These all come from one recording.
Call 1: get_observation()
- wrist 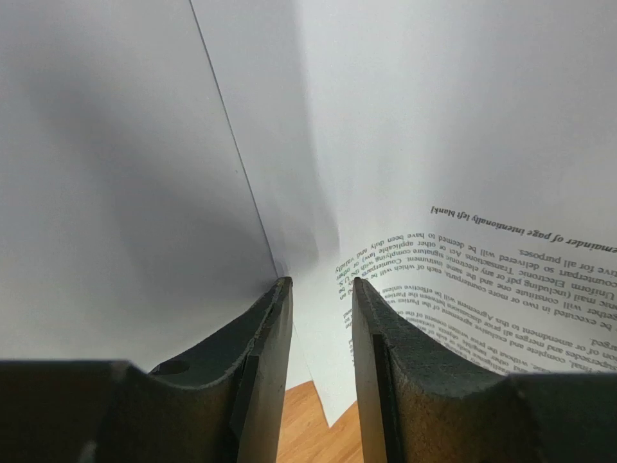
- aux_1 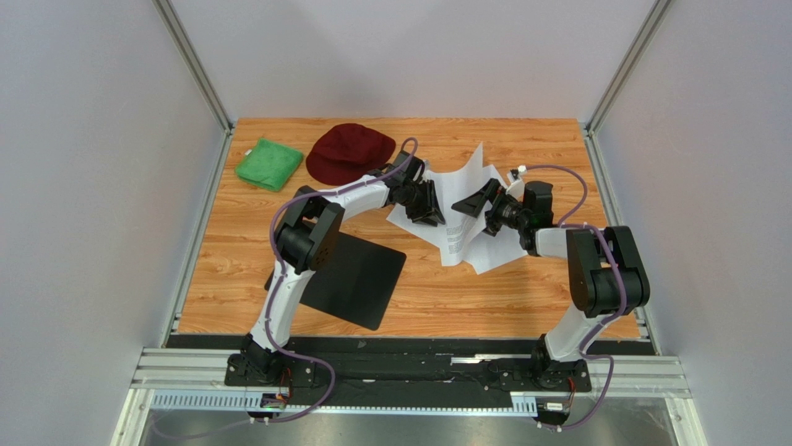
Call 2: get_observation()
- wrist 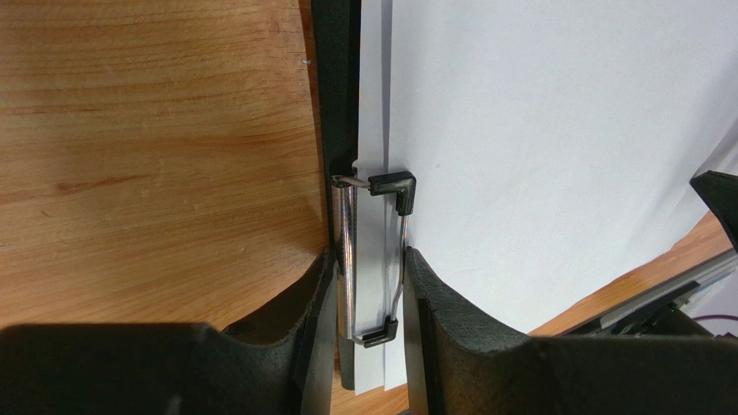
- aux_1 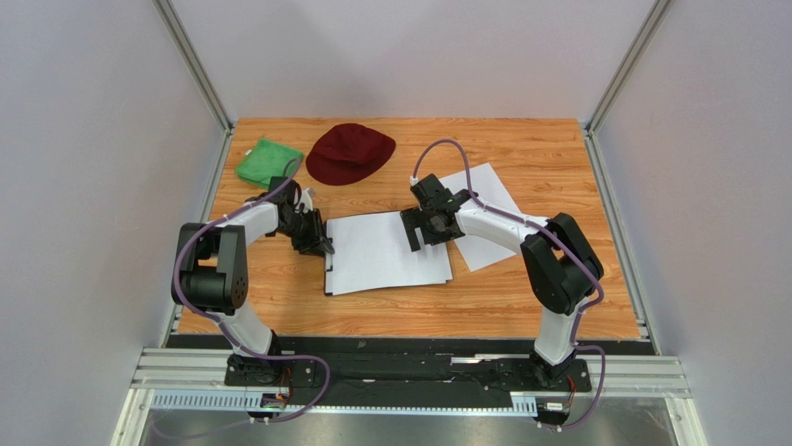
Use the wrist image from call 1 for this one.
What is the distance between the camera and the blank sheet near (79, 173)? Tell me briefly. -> Somewhere near 9.2 cm.
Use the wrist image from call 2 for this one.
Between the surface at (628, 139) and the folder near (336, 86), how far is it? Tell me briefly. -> About 17.7 cm, straight-line.
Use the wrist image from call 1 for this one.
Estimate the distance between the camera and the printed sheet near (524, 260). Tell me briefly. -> Looks like 13.9 cm.
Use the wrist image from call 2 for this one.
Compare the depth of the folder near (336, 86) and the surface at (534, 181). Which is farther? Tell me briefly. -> the surface at (534, 181)
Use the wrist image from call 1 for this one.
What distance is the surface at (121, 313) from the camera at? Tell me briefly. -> I'd say 11.5 cm.
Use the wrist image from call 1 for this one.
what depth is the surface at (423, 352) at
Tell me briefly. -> The surface at (423, 352) sits about 8.2 cm away.
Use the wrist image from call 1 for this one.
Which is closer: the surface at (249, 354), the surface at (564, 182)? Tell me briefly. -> The nearer one is the surface at (249, 354).
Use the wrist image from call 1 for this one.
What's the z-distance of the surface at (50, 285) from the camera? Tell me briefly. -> I'd say 9.9 cm.
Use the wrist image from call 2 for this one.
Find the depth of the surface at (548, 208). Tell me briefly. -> The surface at (548, 208) sits about 20.4 cm away.
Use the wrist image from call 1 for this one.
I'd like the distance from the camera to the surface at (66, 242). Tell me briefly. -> Maybe 9.6 cm.
